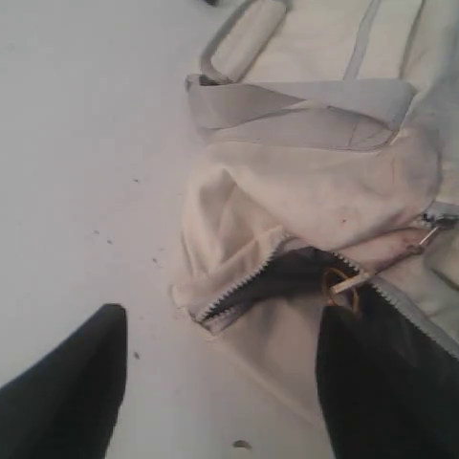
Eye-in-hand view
Determine if the grey strap at <380, 107> is positioned left of the end effector. Yes or no?
no
How far in the gripper's pointing direction does the grey strap at <380, 107> lie beyond the fingertips? Measure in millimetres. A rough figure will do. Digits only.
165
As viewed from the wrist camera, by how much is the grey strap at <380, 107> above or below the gripper's line? Measure in millimetres. A rough figure will do. Digits only. Use signs: + is up.
32
